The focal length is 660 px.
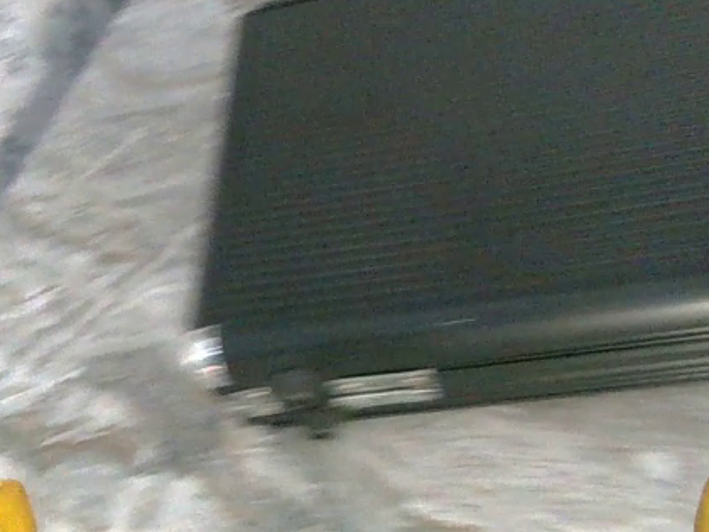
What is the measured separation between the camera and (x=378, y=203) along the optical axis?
236mm

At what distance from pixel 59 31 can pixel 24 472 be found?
36.0 centimetres

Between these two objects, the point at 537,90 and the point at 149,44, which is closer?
the point at 537,90

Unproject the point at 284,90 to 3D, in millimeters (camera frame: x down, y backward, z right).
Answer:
(-76, -287, -30)

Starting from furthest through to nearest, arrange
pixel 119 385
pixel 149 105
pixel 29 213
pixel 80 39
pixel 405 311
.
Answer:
pixel 80 39
pixel 149 105
pixel 29 213
pixel 119 385
pixel 405 311

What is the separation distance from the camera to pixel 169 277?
32.9cm

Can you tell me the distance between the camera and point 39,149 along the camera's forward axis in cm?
42.0

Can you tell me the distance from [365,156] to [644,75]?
106 millimetres

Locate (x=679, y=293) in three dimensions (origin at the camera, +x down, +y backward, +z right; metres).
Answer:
(0.008, -0.191, 0.094)

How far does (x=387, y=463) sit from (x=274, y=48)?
0.629 ft

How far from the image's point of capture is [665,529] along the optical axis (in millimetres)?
213

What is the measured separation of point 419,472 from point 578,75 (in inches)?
6.28

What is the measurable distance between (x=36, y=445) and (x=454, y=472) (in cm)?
18.5

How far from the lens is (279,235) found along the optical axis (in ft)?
0.785

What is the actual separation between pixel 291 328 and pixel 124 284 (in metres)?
0.153

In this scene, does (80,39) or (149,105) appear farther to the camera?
(80,39)

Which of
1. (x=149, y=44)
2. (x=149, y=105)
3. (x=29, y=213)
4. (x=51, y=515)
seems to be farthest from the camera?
(x=149, y=44)

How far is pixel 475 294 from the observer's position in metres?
0.206

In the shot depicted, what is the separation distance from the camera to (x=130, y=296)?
1.077ft

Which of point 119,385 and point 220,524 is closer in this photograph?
point 220,524

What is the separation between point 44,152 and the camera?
416 millimetres

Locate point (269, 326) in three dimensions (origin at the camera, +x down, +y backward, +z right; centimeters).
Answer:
(2.0, -21.7, -2.8)

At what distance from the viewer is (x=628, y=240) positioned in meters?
0.203
